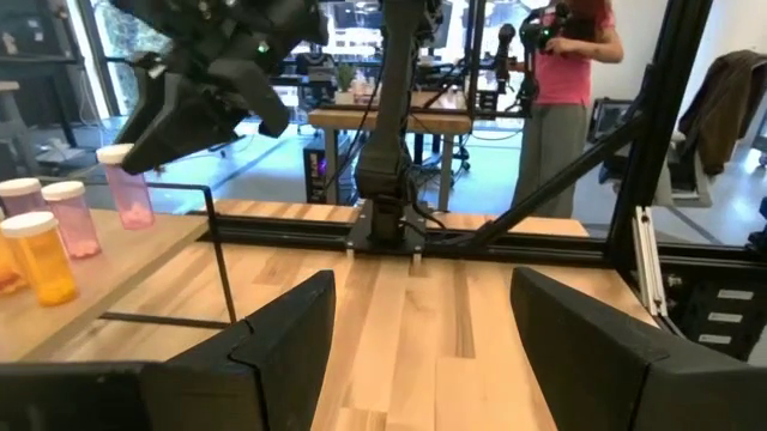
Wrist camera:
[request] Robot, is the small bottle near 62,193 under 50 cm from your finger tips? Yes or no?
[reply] yes
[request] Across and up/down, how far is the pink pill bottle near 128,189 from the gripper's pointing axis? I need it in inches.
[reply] 8.8 in left; 1.2 in down
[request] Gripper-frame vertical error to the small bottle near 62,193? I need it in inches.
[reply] 1.1 in down
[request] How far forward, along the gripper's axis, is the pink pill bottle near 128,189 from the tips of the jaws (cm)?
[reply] approximately 20.8 cm
